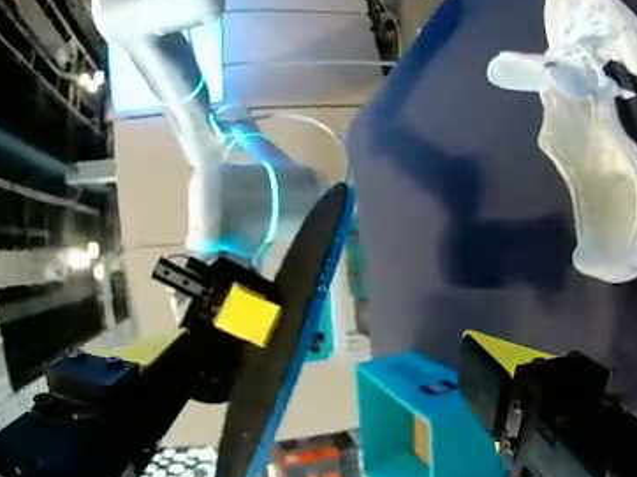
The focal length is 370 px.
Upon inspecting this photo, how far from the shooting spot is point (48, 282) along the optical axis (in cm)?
474.3

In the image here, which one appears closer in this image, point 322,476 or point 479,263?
point 479,263

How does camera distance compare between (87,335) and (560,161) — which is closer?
(560,161)

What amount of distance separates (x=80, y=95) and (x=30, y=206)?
2132 millimetres

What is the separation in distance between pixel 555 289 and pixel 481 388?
1.257 feet

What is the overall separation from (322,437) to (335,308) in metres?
2.817

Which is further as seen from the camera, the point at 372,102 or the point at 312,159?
the point at 312,159

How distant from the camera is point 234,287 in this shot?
7.72 inches

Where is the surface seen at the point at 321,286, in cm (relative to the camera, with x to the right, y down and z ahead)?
(0.1, 1.9, 14.5)

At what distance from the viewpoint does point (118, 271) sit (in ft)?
19.386

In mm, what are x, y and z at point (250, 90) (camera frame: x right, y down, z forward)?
(-433, -921, 2184)

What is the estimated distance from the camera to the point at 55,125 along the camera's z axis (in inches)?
181.41

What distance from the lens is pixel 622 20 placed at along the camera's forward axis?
0.637 ft

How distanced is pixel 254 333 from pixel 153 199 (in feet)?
7.139

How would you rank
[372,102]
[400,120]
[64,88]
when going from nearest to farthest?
[400,120] < [372,102] < [64,88]

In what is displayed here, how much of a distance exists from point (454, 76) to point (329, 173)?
1793 millimetres

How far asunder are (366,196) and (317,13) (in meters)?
1.997

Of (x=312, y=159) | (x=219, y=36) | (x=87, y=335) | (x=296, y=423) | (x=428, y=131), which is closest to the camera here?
(x=428, y=131)

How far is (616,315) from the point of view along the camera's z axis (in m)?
0.292

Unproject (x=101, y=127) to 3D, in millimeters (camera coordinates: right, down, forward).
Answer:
(-3948, -1890, 5683)

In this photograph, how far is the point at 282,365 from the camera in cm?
14.2

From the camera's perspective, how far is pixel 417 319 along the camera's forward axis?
30.72 inches

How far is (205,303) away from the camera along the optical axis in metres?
0.248
